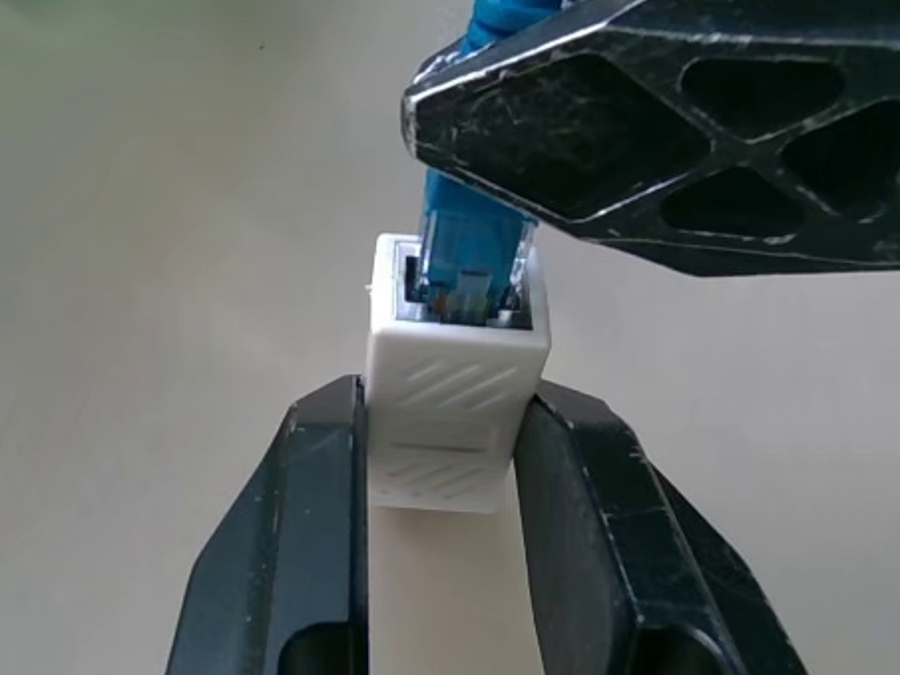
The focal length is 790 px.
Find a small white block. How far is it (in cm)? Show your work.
Position in the image: (447, 387)
Opposite edges: (365, 368), (538, 381)
Apparent span = sqrt((538 - 365)^2 + (381 - 368)^2) = 173 px
Actual span: about 1.9 cm
Depth = focal length * actual span / apparent span = 790 * 1.9 / 173 = 8.7 cm
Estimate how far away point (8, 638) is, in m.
0.096
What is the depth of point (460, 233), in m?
0.080
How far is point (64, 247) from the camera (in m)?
0.119
